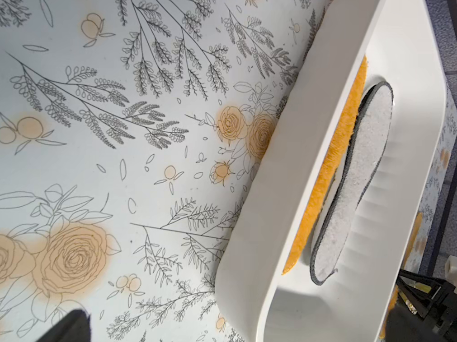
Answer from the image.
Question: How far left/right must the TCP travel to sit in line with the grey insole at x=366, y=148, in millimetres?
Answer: From here, 165 mm to the right.

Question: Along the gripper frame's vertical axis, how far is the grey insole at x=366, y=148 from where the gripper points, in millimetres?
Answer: The gripper should go 82 mm down.

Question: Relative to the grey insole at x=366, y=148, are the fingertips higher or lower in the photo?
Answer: The fingertips are lower in the photo.

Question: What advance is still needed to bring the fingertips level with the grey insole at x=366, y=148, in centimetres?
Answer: 27.6 cm forward.

